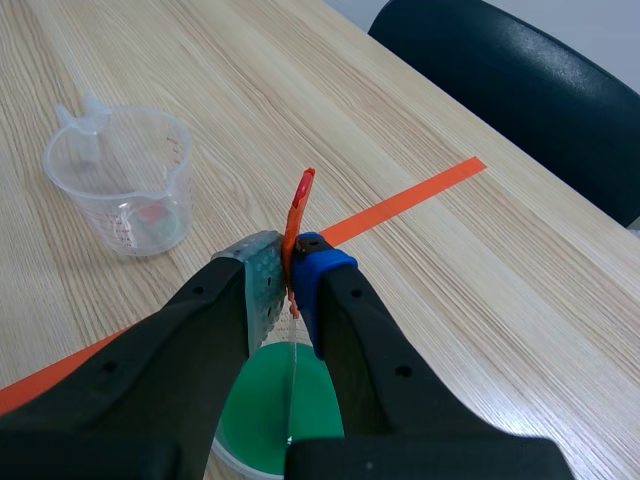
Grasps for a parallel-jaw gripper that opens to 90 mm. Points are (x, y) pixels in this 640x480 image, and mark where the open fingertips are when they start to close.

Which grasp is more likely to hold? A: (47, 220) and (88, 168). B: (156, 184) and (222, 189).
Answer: B

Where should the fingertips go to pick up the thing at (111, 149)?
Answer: [[29, 196], [108, 190]]

